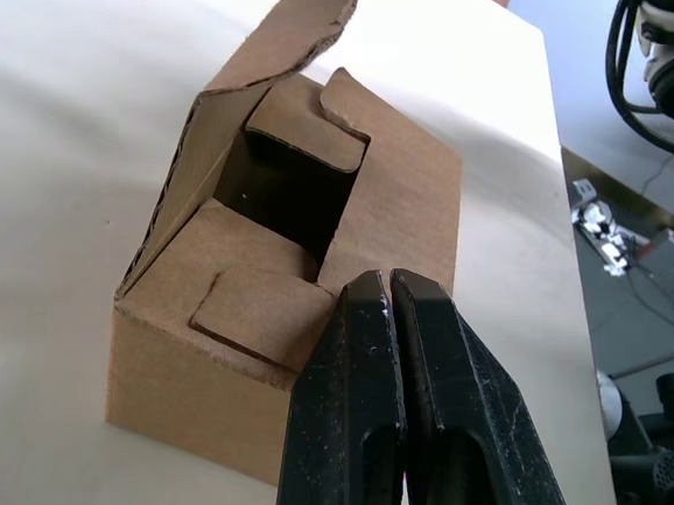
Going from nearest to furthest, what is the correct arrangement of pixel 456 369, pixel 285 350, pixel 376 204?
pixel 456 369 < pixel 285 350 < pixel 376 204

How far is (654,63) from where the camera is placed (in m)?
0.26

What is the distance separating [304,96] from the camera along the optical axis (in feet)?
0.46

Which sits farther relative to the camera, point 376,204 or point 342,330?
point 376,204

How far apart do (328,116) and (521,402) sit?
4.04 inches

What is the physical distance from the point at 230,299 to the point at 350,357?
1.35 inches

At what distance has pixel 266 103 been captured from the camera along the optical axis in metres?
0.13

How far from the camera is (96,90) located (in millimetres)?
193

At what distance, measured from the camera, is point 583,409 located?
0.621 ft

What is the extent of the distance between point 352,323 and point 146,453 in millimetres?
76

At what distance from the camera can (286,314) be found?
92 mm

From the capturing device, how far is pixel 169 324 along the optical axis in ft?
0.27

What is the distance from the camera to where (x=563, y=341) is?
21.3 cm

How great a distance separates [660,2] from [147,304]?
11.05 inches

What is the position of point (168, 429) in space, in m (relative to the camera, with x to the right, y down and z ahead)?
(-0.040, 0.043, 0.111)

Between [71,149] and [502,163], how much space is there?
0.25m

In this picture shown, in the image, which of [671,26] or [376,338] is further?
[671,26]

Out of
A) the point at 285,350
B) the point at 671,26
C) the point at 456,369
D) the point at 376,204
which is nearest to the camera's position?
the point at 456,369

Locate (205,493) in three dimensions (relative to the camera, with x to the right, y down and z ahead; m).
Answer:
(-0.032, 0.059, 0.113)

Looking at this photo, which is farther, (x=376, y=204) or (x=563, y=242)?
(x=563, y=242)

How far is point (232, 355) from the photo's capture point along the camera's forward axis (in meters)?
0.09

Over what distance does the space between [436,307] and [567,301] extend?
19.0 centimetres

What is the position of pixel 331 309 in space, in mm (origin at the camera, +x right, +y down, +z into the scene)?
(-1, 12, 96)
